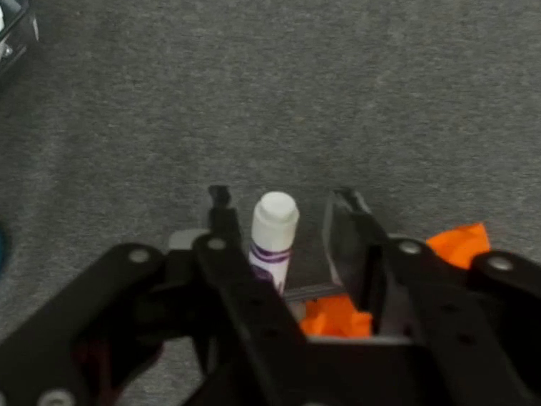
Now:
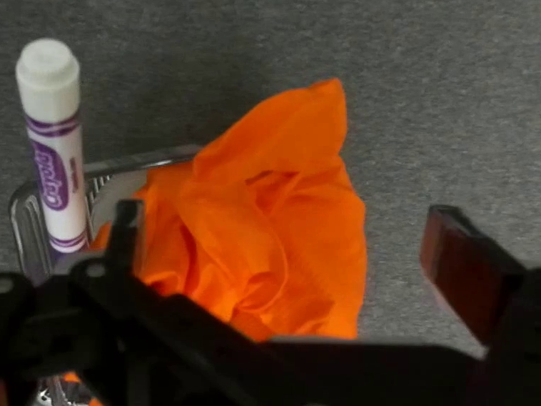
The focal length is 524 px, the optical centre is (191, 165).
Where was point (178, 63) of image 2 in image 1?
[322, 211]
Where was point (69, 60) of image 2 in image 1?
[293, 207]
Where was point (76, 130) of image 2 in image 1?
[286, 260]
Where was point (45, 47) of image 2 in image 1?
[276, 196]
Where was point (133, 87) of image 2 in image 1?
hidden
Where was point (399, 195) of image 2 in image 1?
out of view
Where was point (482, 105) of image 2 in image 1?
out of view
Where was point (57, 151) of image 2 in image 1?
[273, 274]
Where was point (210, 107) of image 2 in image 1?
hidden
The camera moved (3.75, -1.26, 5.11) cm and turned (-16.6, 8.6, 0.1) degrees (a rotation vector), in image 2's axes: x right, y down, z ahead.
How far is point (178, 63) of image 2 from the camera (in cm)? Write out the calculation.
Match in image 1: (322, 211)
Lens distortion: small
Without the rotation = (322, 211) rotated by (16.6, -8.6, -0.1) degrees = (242, 58)
Shift in x = 242 - 178 = 64 px
Pixels from centre = 242 - 191 = 51 px
Depth = (focal length · move right - pixels from centre · move ahead) / shift = (524 · 3.75 - 51 · 5.11) / 64 = (1965 - 260.61) / 64 = 1704.39 / 64 = 26.6 cm
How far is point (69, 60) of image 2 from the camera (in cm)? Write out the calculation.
Match in image 1: (293, 207)
Lens distortion: small
Without the rotation = (293, 207) rotated by (16.6, -8.6, -0.1) degrees = (214, 54)
Shift in x = 214 - 69 = 145 px
Pixels from centre = 214 - 191 = 23 px
Depth = (focal length · move right - pixels from centre · move ahead) / shift = (524 · 3.75 - 23 · 5.11) / 145 = (1965 - 117.53) / 145 = 1847.47 / 145 = 12.7 cm
